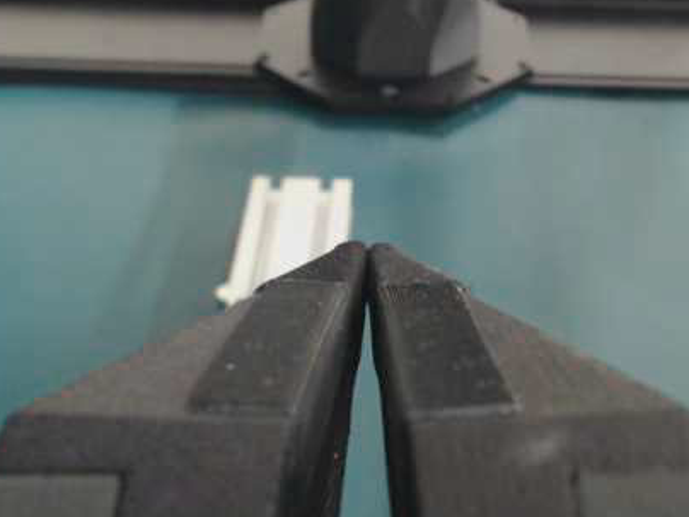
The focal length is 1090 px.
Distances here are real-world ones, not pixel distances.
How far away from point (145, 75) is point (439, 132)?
0.25m

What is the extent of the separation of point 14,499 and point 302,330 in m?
0.04

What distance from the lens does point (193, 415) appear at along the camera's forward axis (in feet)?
0.32

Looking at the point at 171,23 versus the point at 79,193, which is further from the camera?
the point at 171,23

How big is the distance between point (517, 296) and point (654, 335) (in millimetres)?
82

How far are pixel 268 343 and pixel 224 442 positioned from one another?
25 millimetres

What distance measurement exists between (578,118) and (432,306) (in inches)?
28.78

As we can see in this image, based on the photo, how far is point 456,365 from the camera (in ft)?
0.36

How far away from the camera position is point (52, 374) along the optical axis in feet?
1.92

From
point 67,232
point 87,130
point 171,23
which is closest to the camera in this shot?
point 67,232

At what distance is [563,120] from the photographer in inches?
32.60

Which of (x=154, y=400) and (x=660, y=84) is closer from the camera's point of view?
(x=154, y=400)

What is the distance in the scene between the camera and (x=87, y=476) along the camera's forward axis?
0.296 ft

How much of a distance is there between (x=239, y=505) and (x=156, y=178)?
686 mm

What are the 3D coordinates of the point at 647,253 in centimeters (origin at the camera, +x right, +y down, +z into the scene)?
(18.8, -0.3, 66.8)

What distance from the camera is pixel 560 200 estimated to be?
727mm

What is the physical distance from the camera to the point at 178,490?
9.0 cm

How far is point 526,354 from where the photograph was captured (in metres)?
0.11

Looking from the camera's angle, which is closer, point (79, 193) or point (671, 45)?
point (79, 193)

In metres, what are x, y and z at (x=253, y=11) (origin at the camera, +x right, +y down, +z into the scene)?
(-0.085, -0.229, 1.005)

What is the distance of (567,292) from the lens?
63.6 cm

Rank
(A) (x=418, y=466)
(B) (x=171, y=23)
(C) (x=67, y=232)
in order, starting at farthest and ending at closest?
(B) (x=171, y=23) > (C) (x=67, y=232) > (A) (x=418, y=466)

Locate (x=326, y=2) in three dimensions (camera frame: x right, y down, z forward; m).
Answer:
(-0.014, -0.194, 0.820)
